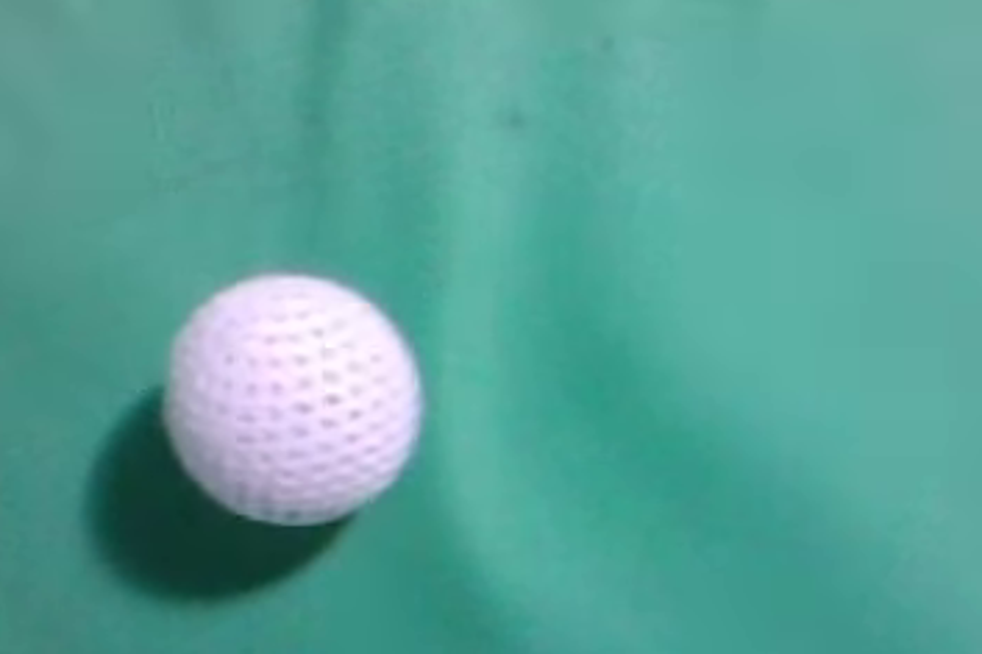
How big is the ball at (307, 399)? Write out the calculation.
True size ~ 4.0 cm
Endpoints: (165, 399), (421, 399)
Apparent size = 421 - 165 = 256 px
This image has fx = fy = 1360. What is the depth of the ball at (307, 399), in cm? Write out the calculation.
Depth = focal length * true size / apparent size = 1360 * 4.0 / 256 = 21.2 cm
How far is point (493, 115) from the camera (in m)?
0.247
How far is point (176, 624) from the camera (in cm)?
24.1
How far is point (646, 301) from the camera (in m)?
0.242
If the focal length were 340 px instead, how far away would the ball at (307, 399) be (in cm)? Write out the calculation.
Depth = focal length * true size / apparent size = 340 * 4.0 / 256 = 5.3 cm
